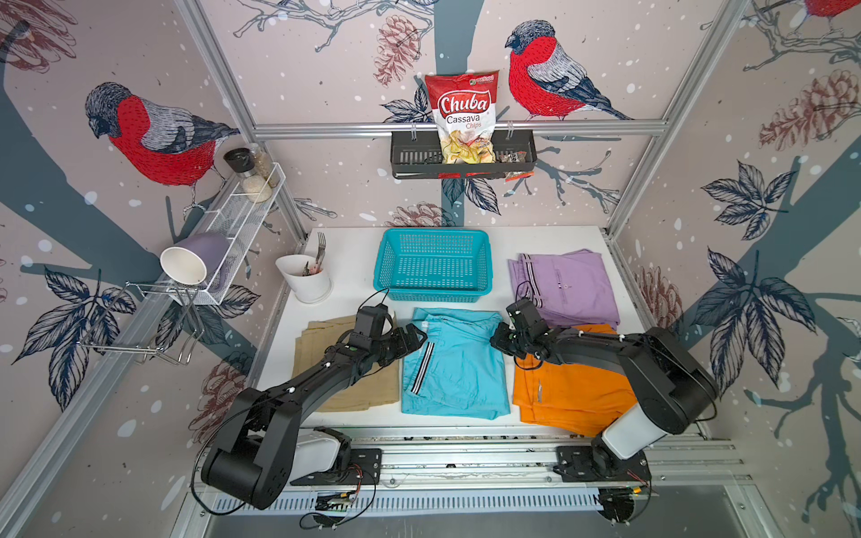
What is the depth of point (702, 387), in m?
0.450
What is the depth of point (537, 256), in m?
1.129
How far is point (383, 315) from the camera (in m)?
0.728
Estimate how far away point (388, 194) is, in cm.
117.1
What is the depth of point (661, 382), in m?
0.463
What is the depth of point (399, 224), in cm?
125.8
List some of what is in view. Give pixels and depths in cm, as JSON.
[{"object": "glass spice jar on shelf", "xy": [267, 170], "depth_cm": 87.9}, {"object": "metal utensils in cup", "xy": [316, 267], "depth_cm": 102.0}, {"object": "white utensil holder cup", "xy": [292, 267], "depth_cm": 101.7}]
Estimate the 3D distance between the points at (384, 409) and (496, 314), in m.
0.403
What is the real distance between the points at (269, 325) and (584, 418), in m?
0.953
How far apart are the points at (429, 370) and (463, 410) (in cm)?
13.0
